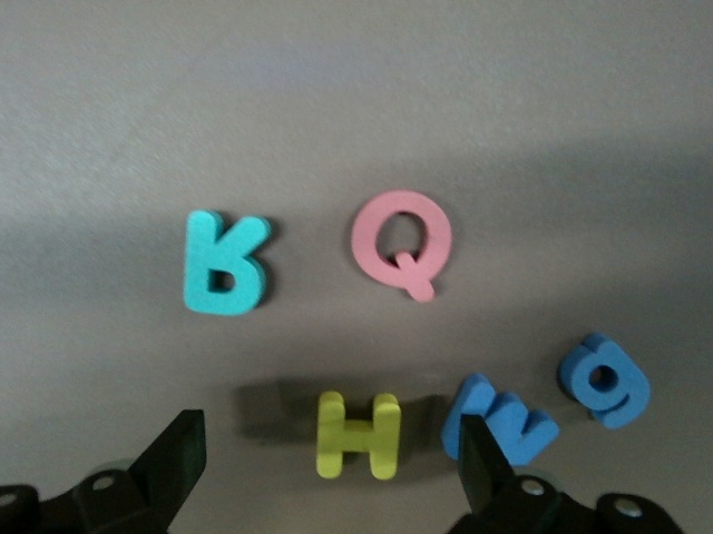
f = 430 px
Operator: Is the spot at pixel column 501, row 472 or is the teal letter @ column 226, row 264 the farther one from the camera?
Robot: The teal letter @ column 226, row 264
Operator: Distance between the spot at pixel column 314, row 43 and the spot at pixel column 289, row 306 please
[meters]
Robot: 0.086 m
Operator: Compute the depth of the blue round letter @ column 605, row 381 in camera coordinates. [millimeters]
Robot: 155 mm
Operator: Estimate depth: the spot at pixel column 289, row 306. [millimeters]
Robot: 151 mm
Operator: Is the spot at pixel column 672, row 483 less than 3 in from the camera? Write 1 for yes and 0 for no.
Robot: 0
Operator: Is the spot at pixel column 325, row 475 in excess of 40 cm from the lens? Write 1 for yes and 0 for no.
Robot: 0
